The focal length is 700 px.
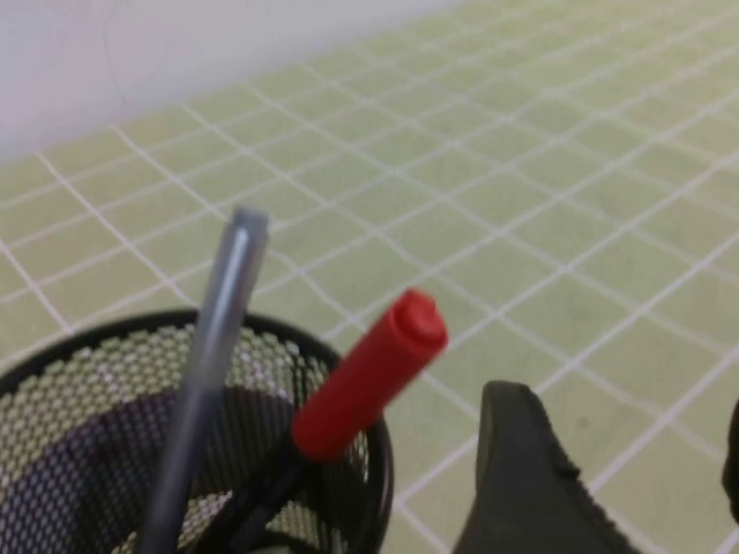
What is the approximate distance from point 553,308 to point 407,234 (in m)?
0.083

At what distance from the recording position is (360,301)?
0.313 meters

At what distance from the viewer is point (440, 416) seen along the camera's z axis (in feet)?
0.864

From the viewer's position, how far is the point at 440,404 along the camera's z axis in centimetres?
26.7

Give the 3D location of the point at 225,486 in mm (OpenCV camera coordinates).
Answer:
(-37, 55, 192)

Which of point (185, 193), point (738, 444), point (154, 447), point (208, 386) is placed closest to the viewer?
point (738, 444)

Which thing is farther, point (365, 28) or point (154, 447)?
point (365, 28)

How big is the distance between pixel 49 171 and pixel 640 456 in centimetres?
34.4

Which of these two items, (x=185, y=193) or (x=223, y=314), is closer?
(x=223, y=314)

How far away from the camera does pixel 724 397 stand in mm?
112

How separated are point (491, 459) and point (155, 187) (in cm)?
33.9

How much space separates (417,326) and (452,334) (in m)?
0.180

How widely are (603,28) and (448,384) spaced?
1.253 feet

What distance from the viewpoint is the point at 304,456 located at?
0.143 metres

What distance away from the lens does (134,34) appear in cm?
43.8

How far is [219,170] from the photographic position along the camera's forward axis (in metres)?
0.400

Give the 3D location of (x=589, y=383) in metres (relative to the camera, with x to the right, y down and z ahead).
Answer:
(0.088, 0.038, 0.272)

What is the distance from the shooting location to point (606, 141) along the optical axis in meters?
0.409

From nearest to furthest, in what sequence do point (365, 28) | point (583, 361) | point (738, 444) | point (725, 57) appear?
point (738, 444) < point (583, 361) < point (725, 57) < point (365, 28)

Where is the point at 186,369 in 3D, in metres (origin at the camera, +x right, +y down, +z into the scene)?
(-0.040, 0.019, 0.161)

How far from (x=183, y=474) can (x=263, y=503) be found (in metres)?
0.022

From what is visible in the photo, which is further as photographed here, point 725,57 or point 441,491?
point 725,57

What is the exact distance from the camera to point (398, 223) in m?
0.356
